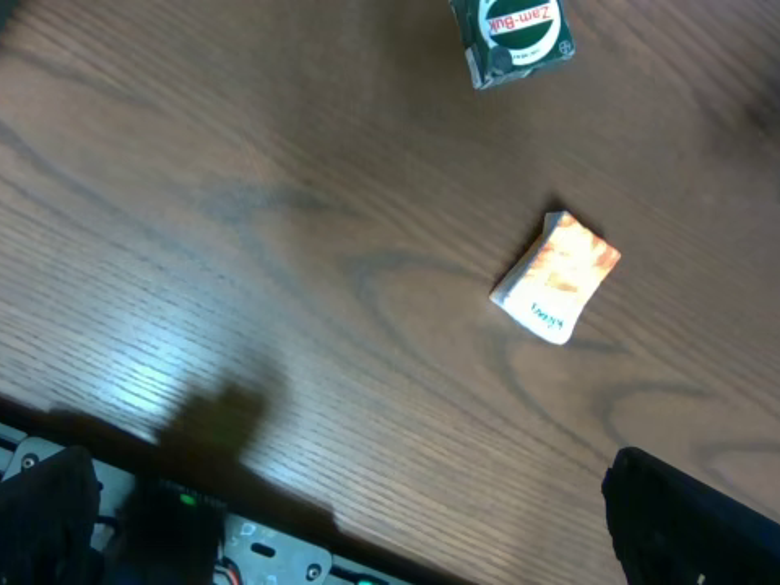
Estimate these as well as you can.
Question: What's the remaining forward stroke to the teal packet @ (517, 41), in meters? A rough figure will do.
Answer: Approx. 0.29 meters.

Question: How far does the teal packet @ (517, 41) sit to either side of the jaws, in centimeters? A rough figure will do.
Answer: 11 centimeters to the right, roughly.

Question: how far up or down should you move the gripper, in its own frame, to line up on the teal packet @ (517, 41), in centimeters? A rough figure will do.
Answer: Shift 7 centimeters up.

